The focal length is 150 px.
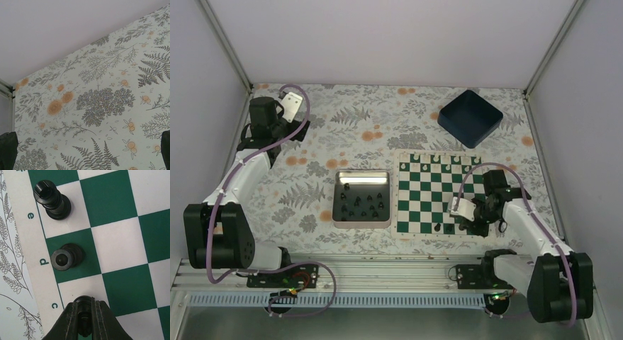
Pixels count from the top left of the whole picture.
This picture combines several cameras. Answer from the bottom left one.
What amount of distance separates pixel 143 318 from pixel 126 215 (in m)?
0.08

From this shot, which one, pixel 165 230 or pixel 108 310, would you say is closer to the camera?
pixel 108 310

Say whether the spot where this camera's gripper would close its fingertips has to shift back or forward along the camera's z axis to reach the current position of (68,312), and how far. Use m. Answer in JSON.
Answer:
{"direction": "back", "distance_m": 0.019}

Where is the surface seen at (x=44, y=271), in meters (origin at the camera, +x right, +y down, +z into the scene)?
(-0.033, 0.014, 0.123)

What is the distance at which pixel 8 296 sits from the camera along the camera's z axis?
12.7 centimetres

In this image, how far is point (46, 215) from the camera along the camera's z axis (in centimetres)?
11.9

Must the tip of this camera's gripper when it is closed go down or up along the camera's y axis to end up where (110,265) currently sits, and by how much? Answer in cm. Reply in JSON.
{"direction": "up", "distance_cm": 2.7}

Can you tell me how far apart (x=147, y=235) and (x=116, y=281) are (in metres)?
0.04

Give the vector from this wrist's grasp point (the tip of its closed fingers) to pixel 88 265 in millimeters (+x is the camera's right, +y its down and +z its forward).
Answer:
(1, -26, 26)

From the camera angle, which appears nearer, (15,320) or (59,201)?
(59,201)

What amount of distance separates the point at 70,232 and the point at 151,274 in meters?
0.07

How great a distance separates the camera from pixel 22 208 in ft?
0.39

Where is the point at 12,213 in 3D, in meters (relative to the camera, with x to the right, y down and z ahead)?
(-0.058, -0.033, 0.121)

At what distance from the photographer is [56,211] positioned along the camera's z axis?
0.341ft

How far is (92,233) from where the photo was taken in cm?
11.9

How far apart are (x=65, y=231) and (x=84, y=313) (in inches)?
2.46

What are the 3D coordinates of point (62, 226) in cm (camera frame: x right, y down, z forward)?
(-1.7, -2.2, 11.9)

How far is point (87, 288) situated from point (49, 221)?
61 mm

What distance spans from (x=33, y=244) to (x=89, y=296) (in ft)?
0.20

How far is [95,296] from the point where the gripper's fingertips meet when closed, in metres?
0.03

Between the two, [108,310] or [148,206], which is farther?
[148,206]

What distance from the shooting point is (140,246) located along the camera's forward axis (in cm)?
11.8

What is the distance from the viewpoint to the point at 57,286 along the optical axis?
123 mm

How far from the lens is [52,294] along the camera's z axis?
0.12 metres

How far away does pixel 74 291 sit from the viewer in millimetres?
123
